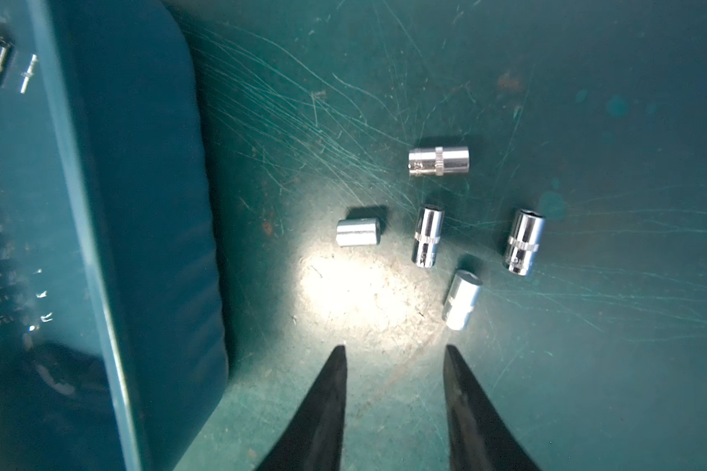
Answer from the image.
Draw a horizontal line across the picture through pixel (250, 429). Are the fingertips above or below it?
The fingertips appear above pixel (250, 429) in the picture.
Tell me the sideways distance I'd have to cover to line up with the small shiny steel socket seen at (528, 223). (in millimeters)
The lateral offset of the small shiny steel socket seen at (528, 223) from the gripper fingertips is 61 mm right.
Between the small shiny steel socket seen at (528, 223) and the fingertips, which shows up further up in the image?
In the image, the small shiny steel socket seen at (528, 223) appears further up.
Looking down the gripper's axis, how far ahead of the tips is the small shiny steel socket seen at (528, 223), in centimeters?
Depth-wise, along the approach, the small shiny steel socket seen at (528, 223) lies in front of the fingers by 4.5 cm.
